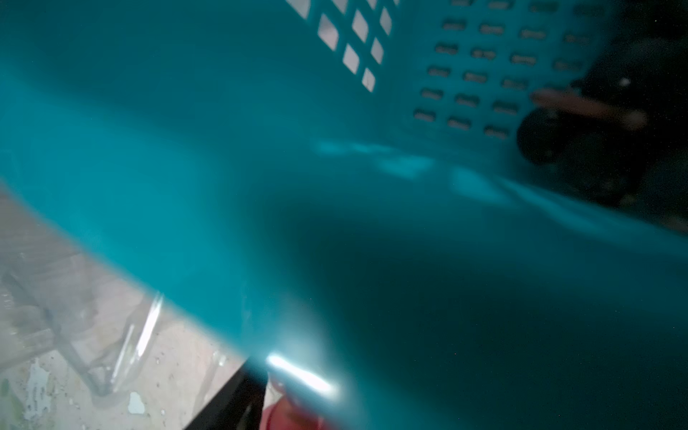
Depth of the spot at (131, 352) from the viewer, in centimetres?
19.1 cm.
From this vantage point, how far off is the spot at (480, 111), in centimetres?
10.8 cm.
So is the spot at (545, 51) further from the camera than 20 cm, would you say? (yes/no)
No.
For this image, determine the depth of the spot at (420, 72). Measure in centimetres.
11.4 cm.
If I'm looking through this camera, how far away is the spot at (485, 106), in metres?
0.107 m.
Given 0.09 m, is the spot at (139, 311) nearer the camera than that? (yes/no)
No.
